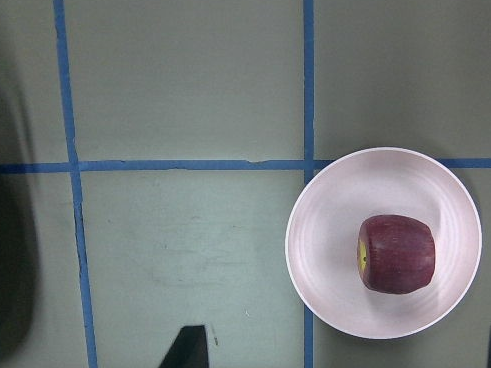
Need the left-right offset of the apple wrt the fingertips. Right: 2.2 inches
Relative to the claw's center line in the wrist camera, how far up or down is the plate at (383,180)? Up: 0.6 inches
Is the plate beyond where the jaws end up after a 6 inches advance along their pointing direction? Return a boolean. True
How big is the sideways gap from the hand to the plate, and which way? Right: 2.1 inches
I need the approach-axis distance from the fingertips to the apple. 10.0 inches
